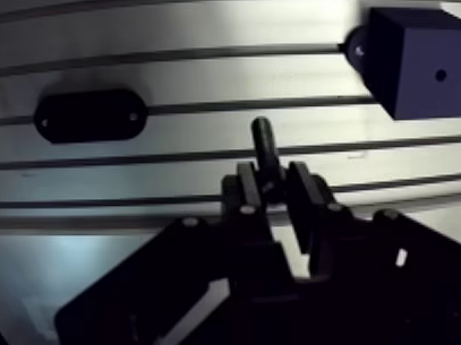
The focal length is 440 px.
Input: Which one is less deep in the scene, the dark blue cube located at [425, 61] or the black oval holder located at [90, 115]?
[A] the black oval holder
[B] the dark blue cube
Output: [B] the dark blue cube
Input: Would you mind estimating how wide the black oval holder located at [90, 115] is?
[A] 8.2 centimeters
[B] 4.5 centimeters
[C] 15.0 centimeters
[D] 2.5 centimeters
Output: [B] 4.5 centimeters
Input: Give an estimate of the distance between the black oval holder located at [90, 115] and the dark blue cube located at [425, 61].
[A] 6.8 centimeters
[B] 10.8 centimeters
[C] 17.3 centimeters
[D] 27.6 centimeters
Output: [D] 27.6 centimeters
